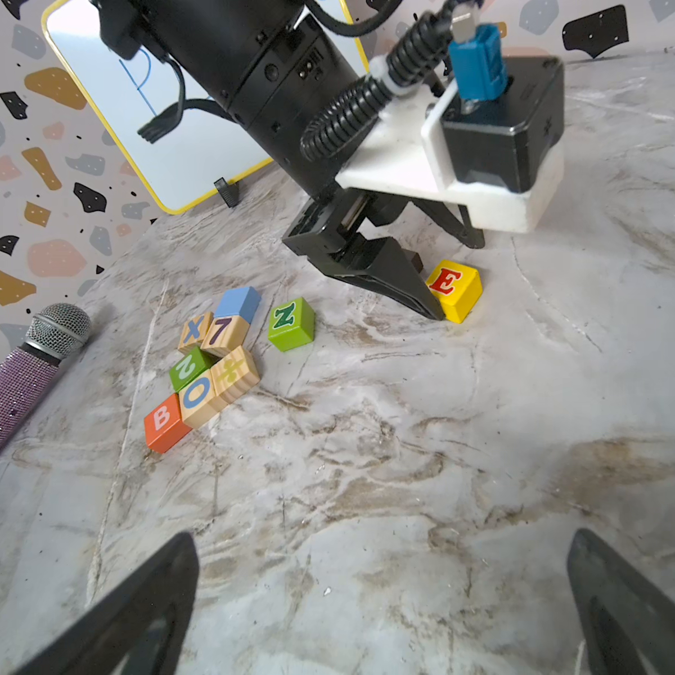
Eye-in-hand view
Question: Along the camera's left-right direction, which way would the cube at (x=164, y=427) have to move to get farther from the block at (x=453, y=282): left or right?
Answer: left

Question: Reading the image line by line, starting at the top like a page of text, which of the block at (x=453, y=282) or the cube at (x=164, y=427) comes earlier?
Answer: the block

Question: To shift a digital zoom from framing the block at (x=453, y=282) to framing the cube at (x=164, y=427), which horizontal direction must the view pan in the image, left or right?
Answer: left

